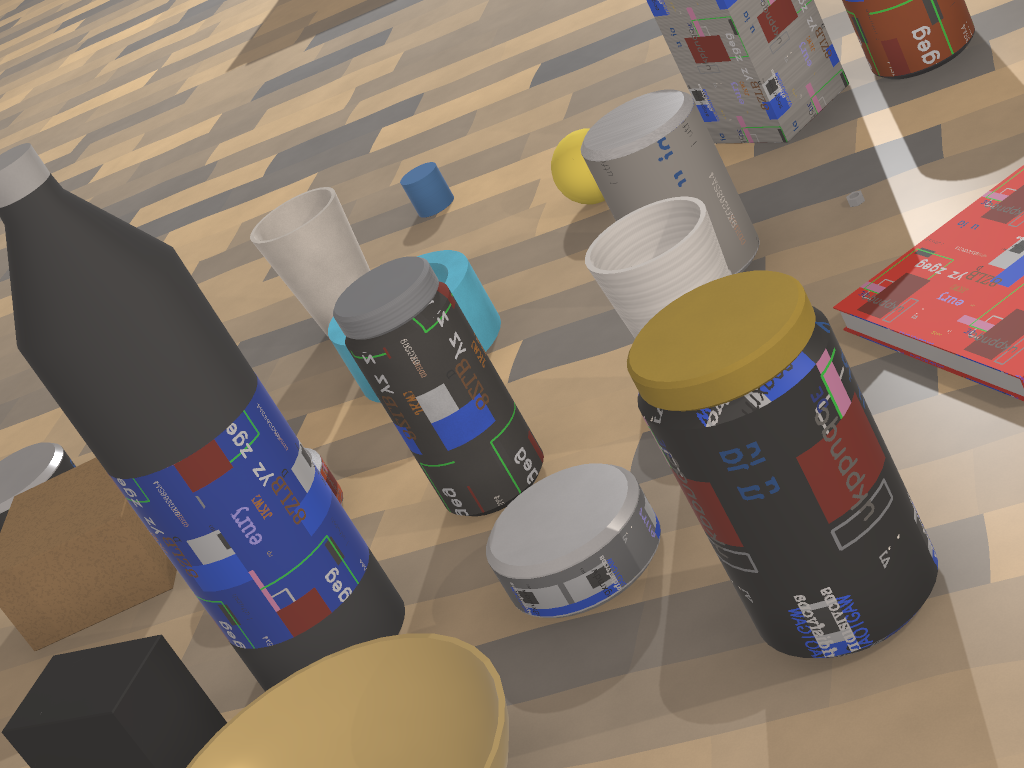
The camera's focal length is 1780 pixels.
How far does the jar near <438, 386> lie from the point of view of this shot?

That's 95 cm.

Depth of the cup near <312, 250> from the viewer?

Somewhere near 125 cm.

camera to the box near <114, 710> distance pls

The camera is 87 cm from the box near <114, 710>.

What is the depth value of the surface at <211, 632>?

That's 103 cm.

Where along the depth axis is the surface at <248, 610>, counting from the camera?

90 cm, roughly.

